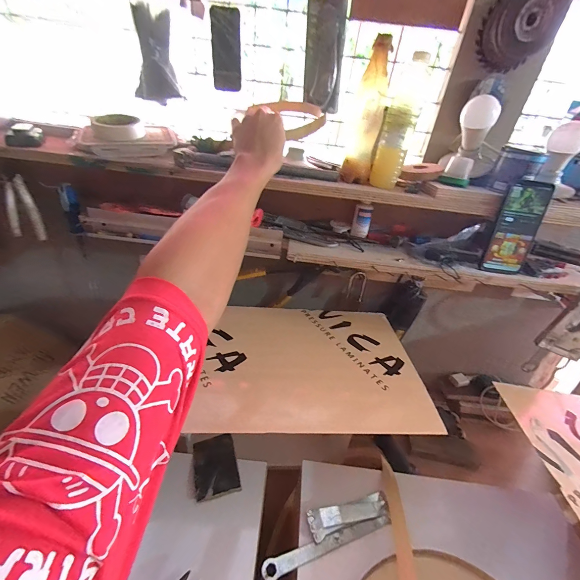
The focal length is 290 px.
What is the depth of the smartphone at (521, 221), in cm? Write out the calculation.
Opposite edges: (534, 180), (495, 272)
True size across the line of sight ≈ 18.4 cm
Size in pixels = √((534 - 495)² + (272 - 180)²) = 100 px
Distance from the camera = focal length × true size / size in pixels = 290 × 18.4 / 100 = 53.4 cm
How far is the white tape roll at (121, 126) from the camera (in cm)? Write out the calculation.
Opposite edges: (90, 127), (144, 127)
True size across the line of sight ≈ 10.9 cm
Size in pixels = 144 - 90 = 54 px
Distance from the camera = focal length × true size / size in pixels = 290 × 10.9 / 54 = 58.5 cm
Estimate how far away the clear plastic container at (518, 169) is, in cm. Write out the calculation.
Opposite edges: (487, 186), (543, 150)
True size across the line of sight ≈ 12.2 cm
Size in pixels = √((543 - 487)² + (186 - 150)²) = 67 px
Distance from the camera = focal length × true size / size in pixels = 290 × 12.2 / 67 = 52.8 cm
